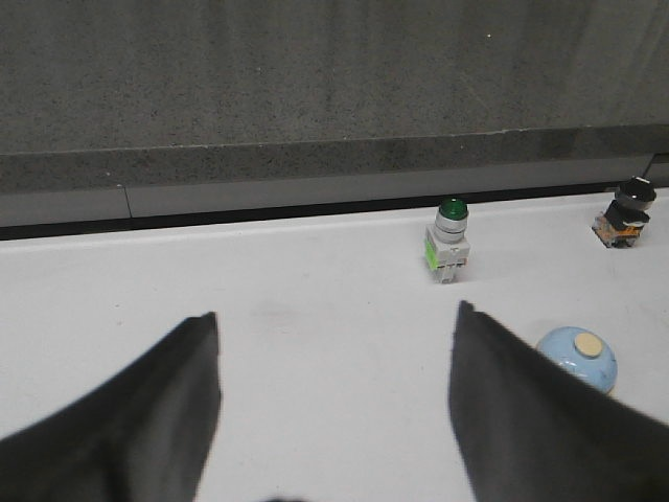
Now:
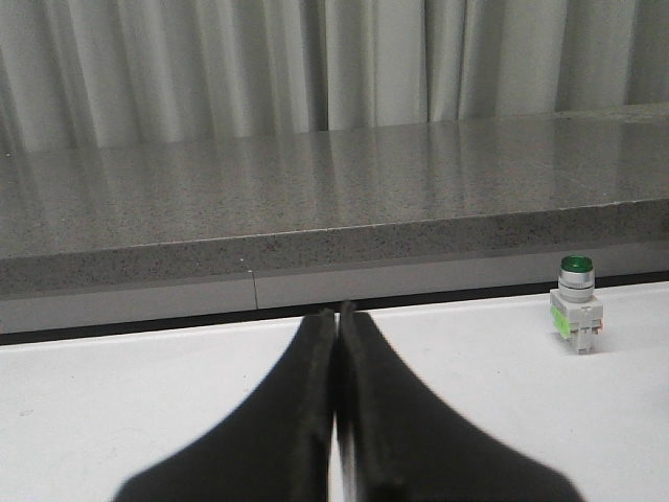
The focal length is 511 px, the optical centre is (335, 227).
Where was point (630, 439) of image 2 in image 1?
hidden
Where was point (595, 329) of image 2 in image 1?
[459, 265]
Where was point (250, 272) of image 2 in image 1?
[119, 186]
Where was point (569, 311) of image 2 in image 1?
[439, 251]
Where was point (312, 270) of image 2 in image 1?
[191, 183]
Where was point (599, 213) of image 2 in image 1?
[486, 141]
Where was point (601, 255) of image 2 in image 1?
[484, 173]
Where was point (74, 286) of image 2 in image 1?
out of view
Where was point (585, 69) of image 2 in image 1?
out of view
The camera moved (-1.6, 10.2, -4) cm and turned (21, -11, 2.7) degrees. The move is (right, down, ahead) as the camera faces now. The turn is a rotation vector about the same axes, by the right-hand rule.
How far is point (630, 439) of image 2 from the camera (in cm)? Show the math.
Match in image 1: hidden, so can't triangulate
Depth by eye ≈ 35.2 cm
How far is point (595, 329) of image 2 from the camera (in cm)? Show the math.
Match in image 1: (459, 265)
Lens distortion: small
With the camera's turn undone = (459, 265) rotated by (-21, 11, -2.7) degrees = (597, 470)
Parallax in y = 470 - 329 = 141 px
Pixels from centre = 470 - 227 = 243 px
Depth = (focal length × move down - pixels from centre × move ahead) / parallax = (511 × 10.2 - 243 × (-4)) / 141 = (5212.2 - (-972)) / 141 = 6184.2 / 141 = 43.9 cm
